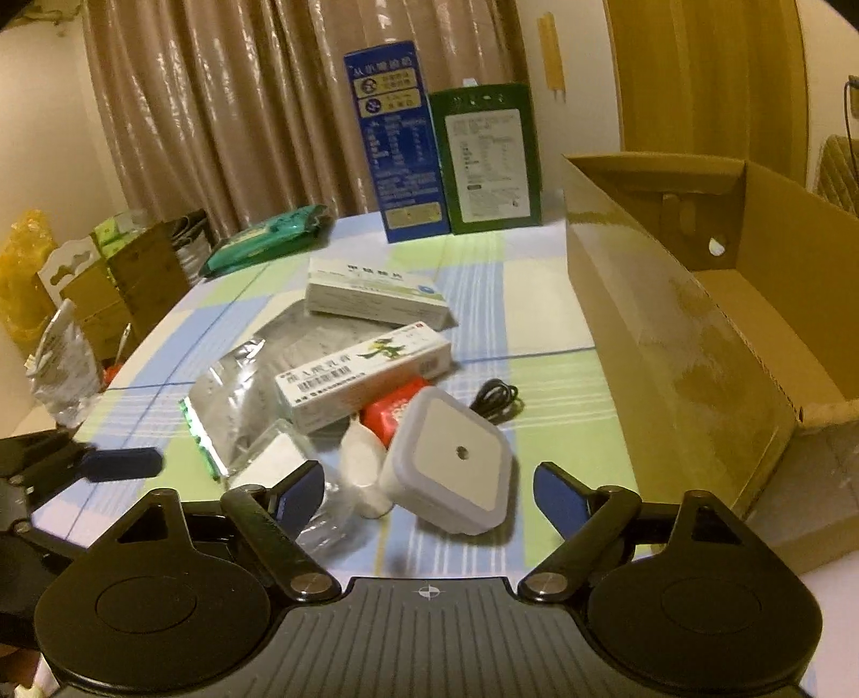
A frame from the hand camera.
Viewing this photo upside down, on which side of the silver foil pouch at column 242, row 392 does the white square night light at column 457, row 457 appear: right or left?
Left
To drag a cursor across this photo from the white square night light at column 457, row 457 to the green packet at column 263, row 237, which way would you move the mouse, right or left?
Left
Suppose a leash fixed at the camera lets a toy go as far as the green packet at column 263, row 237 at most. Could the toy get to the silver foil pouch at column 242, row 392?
Yes
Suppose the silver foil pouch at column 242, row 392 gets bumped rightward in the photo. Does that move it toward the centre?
Yes
